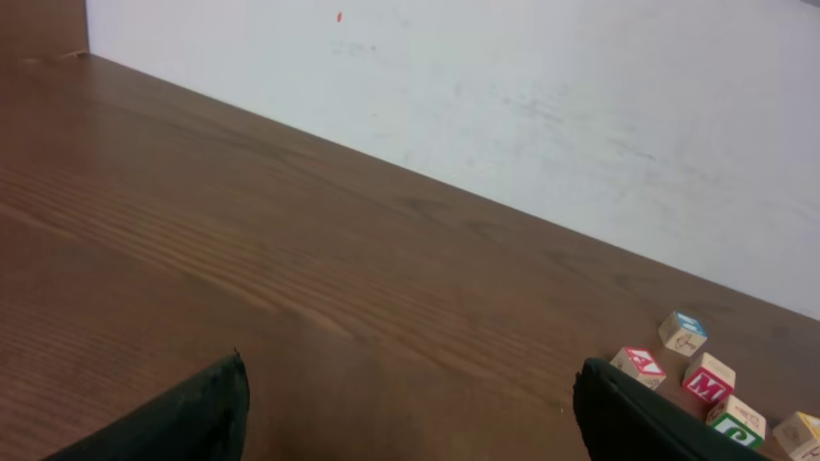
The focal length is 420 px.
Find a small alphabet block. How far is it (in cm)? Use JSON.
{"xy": [633, 360], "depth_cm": 35.6}
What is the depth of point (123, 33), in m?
0.573
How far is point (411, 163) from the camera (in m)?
0.605
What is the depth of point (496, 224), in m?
0.555
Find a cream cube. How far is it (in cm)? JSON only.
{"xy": [682, 332], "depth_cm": 42.8}
